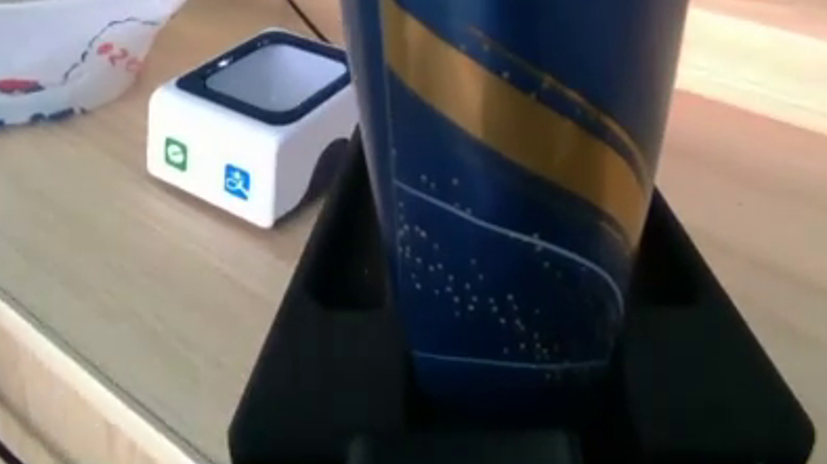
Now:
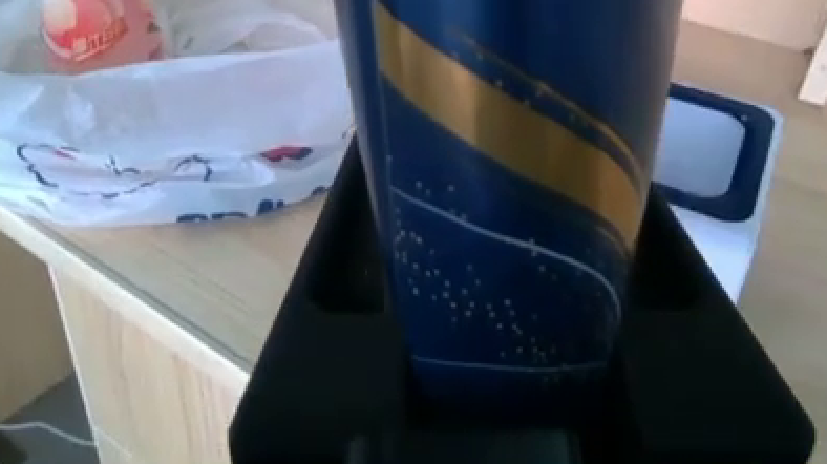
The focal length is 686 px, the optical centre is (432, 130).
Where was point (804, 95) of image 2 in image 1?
hidden
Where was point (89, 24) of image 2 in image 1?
out of view
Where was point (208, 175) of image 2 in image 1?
out of view
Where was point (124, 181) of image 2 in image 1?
out of view
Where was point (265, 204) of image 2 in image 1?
out of view
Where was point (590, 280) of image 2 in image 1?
on the gripper
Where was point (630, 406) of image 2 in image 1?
on the gripper
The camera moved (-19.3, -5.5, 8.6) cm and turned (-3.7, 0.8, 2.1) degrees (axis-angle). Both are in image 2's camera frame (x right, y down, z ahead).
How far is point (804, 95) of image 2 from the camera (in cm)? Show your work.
In image 1: hidden, so can't triangulate
Estimated depth ≈ 44.3 cm
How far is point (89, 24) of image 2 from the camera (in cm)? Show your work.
In image 1: out of view, so can't triangulate
Estimated depth ≈ 34.3 cm
